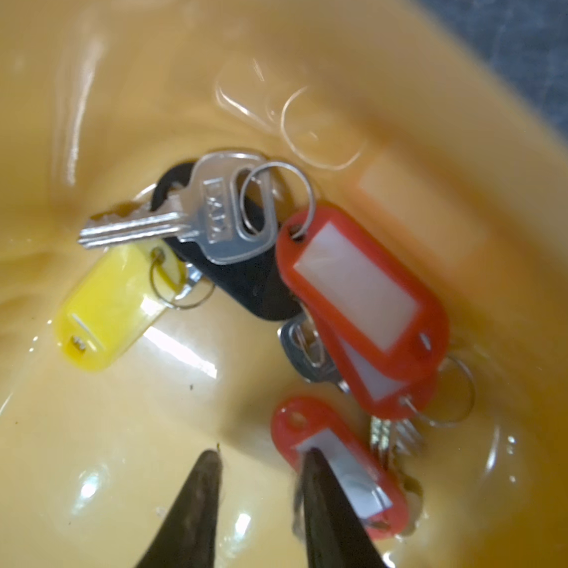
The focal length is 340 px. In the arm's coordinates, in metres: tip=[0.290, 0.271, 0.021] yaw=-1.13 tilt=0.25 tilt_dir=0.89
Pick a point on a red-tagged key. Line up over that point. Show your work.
Red-tagged key: at (308, 425)
Going straight down, the gripper lands at: (266, 435)
Gap right in the picture ≈ 0.012 m
Gap up in the picture ≈ 0.010 m
Picture right, in the arm's axes = (cos(yaw), sin(yaw)) = (cos(-1.13), sin(-1.13)) = (0.427, -0.904)
Picture up, in the arm's axes = (-sin(yaw), cos(yaw)) = (0.904, 0.427)
Move = gap right · picture right + gap up · picture up = 0.012 · (0.427, -0.904) + 0.010 · (0.904, 0.427) = (0.014, -0.007) m
Goal = tip + move = (0.290, 0.271) + (0.014, -0.007) = (0.304, 0.264) m
Length of the move = √(0.014² + (-0.007)²) = 0.016 m
Lined up to begin with (within 0.02 m)? 0.016 < 0.02, so yes
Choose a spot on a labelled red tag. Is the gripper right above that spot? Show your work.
Labelled red tag: at (358, 290)
Going straight down, the gripper lands at: (266, 435)
Gap right in the picture ≈ 0.023 m
Gap up in the picture ≈ 0.048 m
Picture right, in the arm's axes = (cos(yaw), sin(yaw)) = (cos(-1.13), sin(-1.13)) = (0.427, -0.904)
Picture up, in the arm's axes = (-sin(yaw), cos(yaw)) = (0.904, 0.427)
Move = gap right · picture right + gap up · picture up = 0.023 · (0.427, -0.904) + 0.048 · (0.904, 0.427) = (0.053, 0.000) m
Goal = tip + move = (0.290, 0.271) + (0.053, 0.000) = (0.343, 0.271) m
Length of the move = √(0.053² + 0.000²) = 0.053 m
Lined up (within 0.02 m)? 0.053 ≥ 0.02, so no
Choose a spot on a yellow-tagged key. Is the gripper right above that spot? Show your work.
Yellow-tagged key: at (112, 307)
Going straight down, the gripper lands at: (266, 435)
Gap right in the picture ≈ -0.043 m
Gap up in the picture ≈ 0.039 m
Picture right, in the arm's axes = (cos(yaw), sin(yaw)) = (cos(-1.13), sin(-1.13)) = (0.427, -0.904)
Picture up, in the arm's axes = (-sin(yaw), cos(yaw)) = (0.904, 0.427)
Move = gap right · picture right + gap up · picture up = -0.043 · (0.427, -0.904) + 0.039 · (0.904, 0.427) = (0.017, 0.056) m
Goal = tip + move = (0.290, 0.271) + (0.017, 0.056) = (0.307, 0.327) m
Length of the move = √(0.017² + 0.056²) = 0.059 m
Lined up (within 0.02 m)? 0.059 ≥ 0.02, so no
